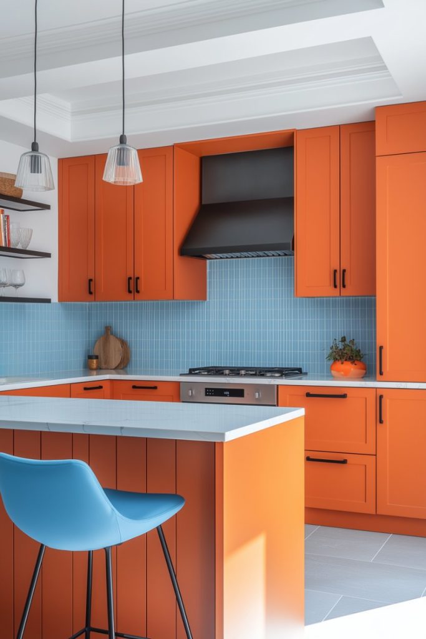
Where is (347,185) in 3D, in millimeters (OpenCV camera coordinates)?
(855, -853, 4348)

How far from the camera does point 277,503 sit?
7.93 ft

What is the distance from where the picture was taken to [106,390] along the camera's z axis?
486 centimetres

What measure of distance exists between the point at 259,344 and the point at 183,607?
10.3 feet

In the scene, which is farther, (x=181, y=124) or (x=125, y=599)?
(x=181, y=124)

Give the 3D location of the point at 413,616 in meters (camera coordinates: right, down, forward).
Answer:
(0.84, 1.25, 2.86)

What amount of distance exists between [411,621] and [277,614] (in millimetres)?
739

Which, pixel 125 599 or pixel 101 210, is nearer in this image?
pixel 125 599

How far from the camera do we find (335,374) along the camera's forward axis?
4438 mm

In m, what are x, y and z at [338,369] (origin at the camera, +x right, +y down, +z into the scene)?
(0.81, 0.32, 4.40)

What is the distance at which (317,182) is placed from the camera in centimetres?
443

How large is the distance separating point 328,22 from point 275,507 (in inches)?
80.0

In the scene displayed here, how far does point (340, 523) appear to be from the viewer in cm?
421

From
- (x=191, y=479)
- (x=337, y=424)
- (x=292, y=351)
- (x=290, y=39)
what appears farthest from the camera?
(x=292, y=351)

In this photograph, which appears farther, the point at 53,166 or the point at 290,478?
the point at 53,166

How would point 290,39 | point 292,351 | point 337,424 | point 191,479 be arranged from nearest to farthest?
point 191,479 < point 290,39 < point 337,424 < point 292,351

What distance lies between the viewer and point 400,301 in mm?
4031

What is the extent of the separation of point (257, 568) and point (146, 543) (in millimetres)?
378

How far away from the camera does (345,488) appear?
4156 millimetres

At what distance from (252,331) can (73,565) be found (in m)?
2.92

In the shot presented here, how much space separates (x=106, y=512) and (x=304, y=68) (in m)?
3.13

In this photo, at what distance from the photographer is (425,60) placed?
334 cm

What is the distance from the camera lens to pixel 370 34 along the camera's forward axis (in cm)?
302
